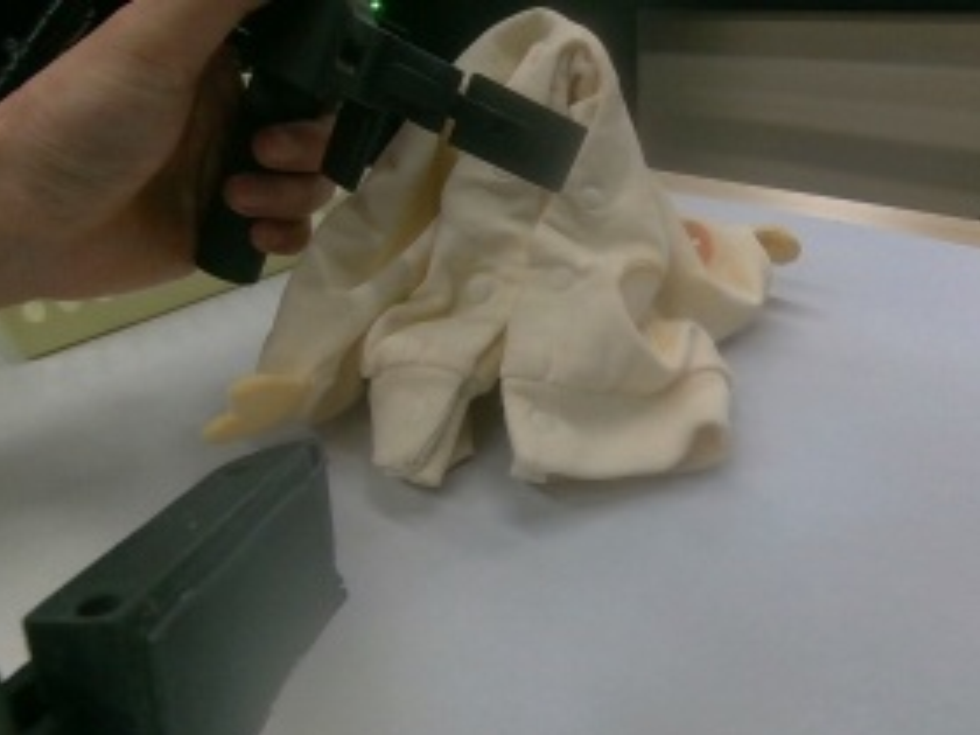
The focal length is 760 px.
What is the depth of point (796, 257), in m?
0.36
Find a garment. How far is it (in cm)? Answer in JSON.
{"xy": [477, 285], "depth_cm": 26.2}
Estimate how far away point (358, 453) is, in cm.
27.8
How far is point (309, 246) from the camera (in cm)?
26.4
